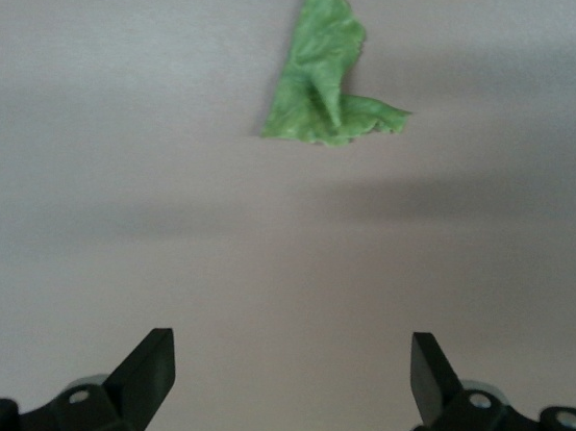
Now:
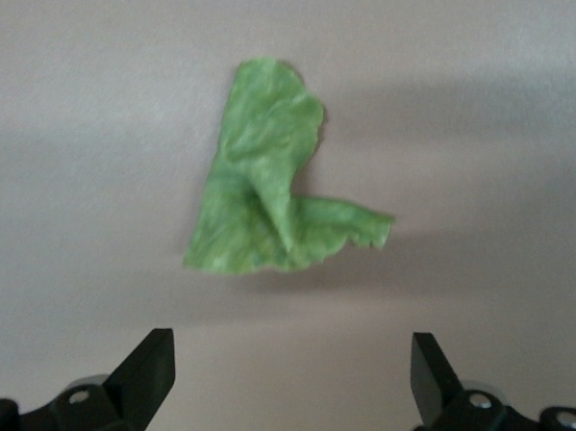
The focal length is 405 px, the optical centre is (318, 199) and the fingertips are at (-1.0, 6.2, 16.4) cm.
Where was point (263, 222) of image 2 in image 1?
[317, 110]
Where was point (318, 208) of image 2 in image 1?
[356, 103]
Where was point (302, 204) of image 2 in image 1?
[344, 99]
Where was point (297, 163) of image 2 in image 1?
[344, 67]
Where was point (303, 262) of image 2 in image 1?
[344, 139]
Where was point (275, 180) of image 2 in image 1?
[329, 78]
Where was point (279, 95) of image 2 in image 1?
[334, 18]
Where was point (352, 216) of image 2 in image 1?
[379, 109]
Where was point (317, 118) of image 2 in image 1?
[359, 36]
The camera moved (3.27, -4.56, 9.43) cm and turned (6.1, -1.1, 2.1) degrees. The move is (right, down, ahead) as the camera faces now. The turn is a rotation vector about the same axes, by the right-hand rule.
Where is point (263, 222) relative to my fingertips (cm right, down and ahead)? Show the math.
Same point in image 1: (317, 110)
Lens distortion: small
Without the rotation = (317, 110) rotated by (-6.1, 1.1, -2.1) degrees = (322, 154)
Disparity in y = 154 - 222 = -68 px
Pixels from centre = 154 - 199 = -45 px
Depth = (focal length * move down - pixels from centre * move ahead) / disparity = (405 * (-4.56) - (-45) * 9.43) / (-68) = (-1846.8 - (-424.35)) / (-68) = -1422.45 / (-68) = 20.9 cm
Right of the camera = (x - centre x) * depth / focal length = (263 - 318) * 20.9 / 405 = -2.8 cm
Down from the camera = (y - centre y) * depth / focal length = (222 - 199) * 20.9 / 405 = 1.2 cm
Offset = (right, down, depth) - fingertips = (-2.8, 1.2, 20.9) - (-1.0, 6.2, 16.4) = (-1.8, -5.0, 4.5) cm
Would closing now pinch that exact spot? no
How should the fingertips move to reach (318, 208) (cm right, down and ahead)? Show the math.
Same point in image 1: (356, 103)
Lens distortion: small
Without the rotation = (356, 103) rotated by (-6.1, 1.1, -2.1) degrees = (360, 146)
Disparity in y = 146 - 208 = -62 px
Pixels from centre = 146 - 199 = -53 px
Depth = (focal length * move down - pixels from centre * move ahead) / disparity = (405 * (-4.56) - (-53) * 9.43) / (-62) = (-1846.8 - (-499.79)) / (-62) = -1347.01 / (-62) = 21.7 cm
Right of the camera = (x - centre x) * depth / focal length = (318 - 318) * 21.7 / 405 = 0.0 cm
Down from the camera = (y - centre y) * depth / focal length = (208 - 199) * 21.7 / 405 = 0.5 cm
Offset = (right, down, depth) - fingertips = (0.0, 0.5, 21.7) - (-1.0, 6.2, 16.4) = (1.0, -5.7, 5.3) cm
Would closing now pinch that exact spot? no
